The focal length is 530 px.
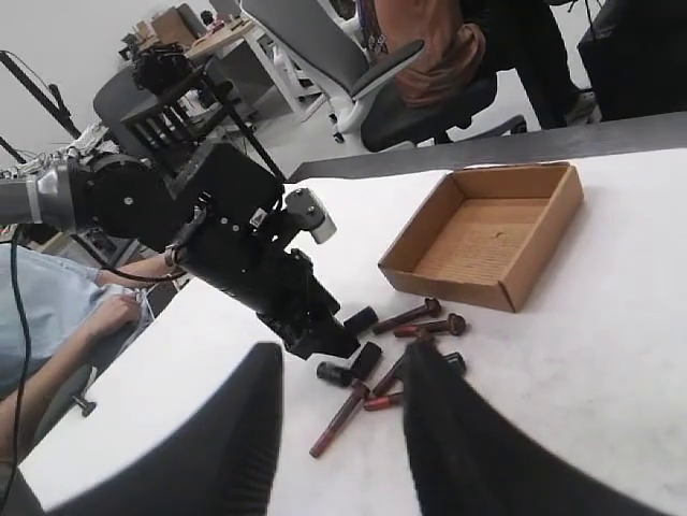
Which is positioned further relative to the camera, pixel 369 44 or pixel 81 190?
pixel 369 44

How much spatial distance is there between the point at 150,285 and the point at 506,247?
1.06 m

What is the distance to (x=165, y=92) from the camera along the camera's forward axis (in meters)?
2.15

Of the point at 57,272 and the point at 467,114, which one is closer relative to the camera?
the point at 57,272

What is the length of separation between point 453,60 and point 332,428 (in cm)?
135.1

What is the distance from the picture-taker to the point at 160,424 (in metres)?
0.62

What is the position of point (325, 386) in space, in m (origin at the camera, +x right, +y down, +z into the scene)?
(-0.019, 0.148, 0.512)

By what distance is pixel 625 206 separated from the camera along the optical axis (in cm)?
47.8

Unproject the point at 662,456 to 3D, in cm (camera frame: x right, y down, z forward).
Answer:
(18.7, 13.1, 31.2)

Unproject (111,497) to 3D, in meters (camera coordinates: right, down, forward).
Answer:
(-0.027, 0.031, 0.062)

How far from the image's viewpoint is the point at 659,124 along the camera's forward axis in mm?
537

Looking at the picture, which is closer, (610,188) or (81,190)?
(81,190)

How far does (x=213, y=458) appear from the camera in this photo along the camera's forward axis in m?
0.07

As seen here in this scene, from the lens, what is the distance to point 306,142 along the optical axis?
3368 mm

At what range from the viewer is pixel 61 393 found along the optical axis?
39.81 inches

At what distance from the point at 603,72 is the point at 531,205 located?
122.8cm

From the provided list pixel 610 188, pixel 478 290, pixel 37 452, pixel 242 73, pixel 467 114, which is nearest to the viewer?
pixel 478 290

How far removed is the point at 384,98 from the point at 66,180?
1495 millimetres

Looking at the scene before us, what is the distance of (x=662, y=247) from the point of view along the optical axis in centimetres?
42.3

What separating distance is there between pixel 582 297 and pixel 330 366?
234 millimetres

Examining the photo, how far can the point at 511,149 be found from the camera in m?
0.65

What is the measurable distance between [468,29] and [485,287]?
1337 mm

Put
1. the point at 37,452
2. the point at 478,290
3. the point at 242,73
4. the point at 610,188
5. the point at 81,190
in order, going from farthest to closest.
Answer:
the point at 242,73
the point at 37,452
the point at 610,188
the point at 478,290
the point at 81,190
